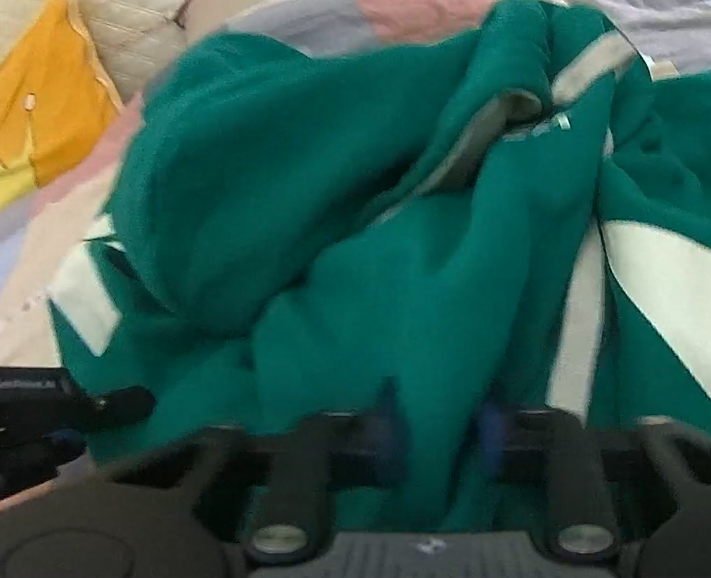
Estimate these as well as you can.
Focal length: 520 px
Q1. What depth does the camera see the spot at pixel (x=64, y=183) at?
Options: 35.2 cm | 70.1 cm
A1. 70.1 cm

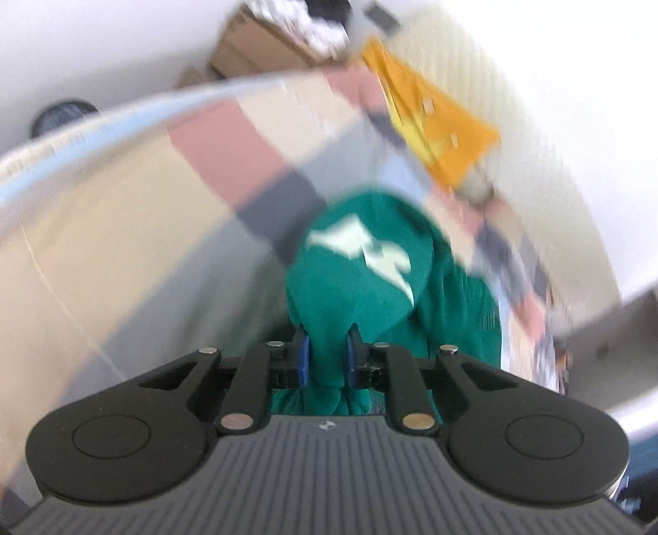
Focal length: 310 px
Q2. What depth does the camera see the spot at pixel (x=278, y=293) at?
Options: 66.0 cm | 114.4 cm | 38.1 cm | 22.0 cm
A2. 38.1 cm

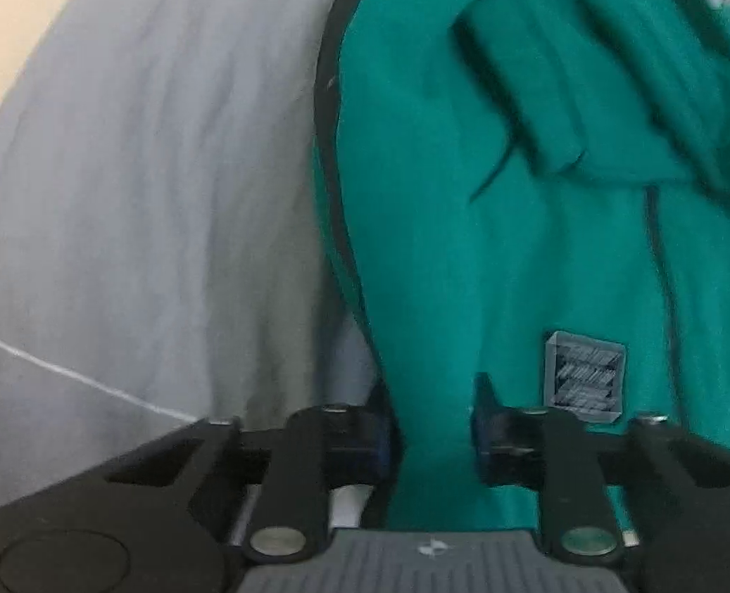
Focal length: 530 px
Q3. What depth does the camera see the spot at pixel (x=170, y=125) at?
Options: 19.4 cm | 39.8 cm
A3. 19.4 cm

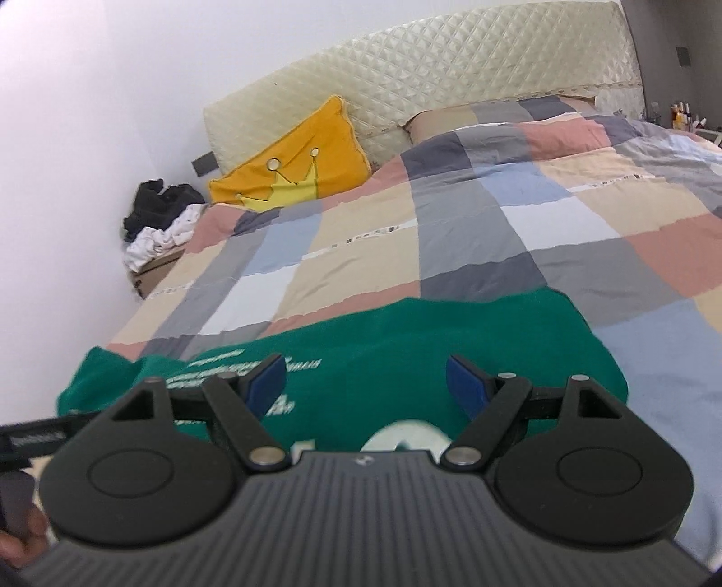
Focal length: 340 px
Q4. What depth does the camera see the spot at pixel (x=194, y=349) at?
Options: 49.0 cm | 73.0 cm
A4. 49.0 cm

